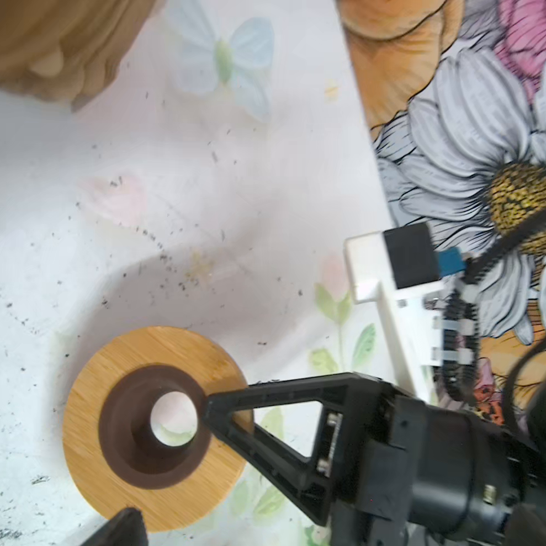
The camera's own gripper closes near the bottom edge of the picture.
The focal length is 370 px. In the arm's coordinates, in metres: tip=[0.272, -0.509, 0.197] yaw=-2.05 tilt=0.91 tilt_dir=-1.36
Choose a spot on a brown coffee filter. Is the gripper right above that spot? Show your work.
Brown coffee filter: pixel (126, 470)
Where the gripper would land: (123, 433)
Error right in the picture: about -0.001 m
Error up in the picture: about -0.016 m
Picture right, in the arm's axes = (cos(yaw), sin(yaw)) = (cos(-2.05), sin(-2.05)) = (-0.461, -0.887)
Picture up, in the arm's axes = (-sin(yaw), cos(yaw)) = (0.887, -0.461)
Move = error right * picture right + error up * picture up = -0.001 * (-0.461, -0.887) + (-0.016) * (0.887, -0.461) = (-0.014, 0.008) m
New position = tip + move = (0.272, -0.509) + (-0.014, 0.008) = (0.258, -0.501) m
Distance to move = sqrt((-0.014)^2 + 0.008^2) = 0.016 m
Lined up (within 0.02 m)? 0.016 < 0.02, so yes
